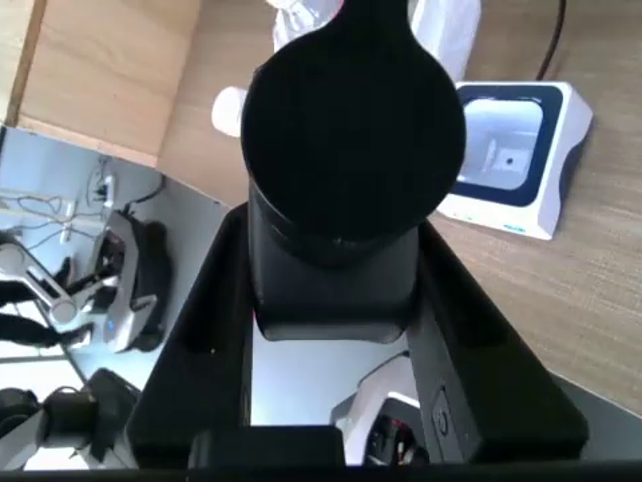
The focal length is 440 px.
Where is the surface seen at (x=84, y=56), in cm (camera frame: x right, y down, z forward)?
(-39.0, -30.5, 68.7)

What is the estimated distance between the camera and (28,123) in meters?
0.66

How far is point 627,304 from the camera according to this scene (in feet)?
1.12

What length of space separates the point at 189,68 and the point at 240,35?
15.2cm

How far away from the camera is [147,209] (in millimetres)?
2287

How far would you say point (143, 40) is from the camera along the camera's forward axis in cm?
74.0

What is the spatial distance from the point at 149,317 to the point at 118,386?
1.36 m

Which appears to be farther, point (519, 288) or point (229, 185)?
point (229, 185)

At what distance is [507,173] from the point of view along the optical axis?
0.35m

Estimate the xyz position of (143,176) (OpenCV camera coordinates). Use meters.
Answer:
(-0.977, -0.360, 2.333)

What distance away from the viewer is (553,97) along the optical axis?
12.89 inches

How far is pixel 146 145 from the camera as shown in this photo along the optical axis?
32.05 inches

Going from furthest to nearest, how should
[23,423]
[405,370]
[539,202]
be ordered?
[405,370] > [23,423] > [539,202]

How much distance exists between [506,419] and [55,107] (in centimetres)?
81.0

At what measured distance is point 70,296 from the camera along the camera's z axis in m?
1.82

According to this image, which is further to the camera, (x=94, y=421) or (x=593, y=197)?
(x=94, y=421)

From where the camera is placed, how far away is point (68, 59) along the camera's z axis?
2.203 ft

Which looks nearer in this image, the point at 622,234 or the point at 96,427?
the point at 622,234

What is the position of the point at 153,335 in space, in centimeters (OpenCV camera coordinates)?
(-80.1, 45.1, 202.6)

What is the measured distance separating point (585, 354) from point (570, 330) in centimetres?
2.0

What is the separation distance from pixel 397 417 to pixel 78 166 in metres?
2.88

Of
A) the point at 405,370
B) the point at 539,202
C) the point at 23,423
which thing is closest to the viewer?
the point at 539,202

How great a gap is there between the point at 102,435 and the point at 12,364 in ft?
8.68
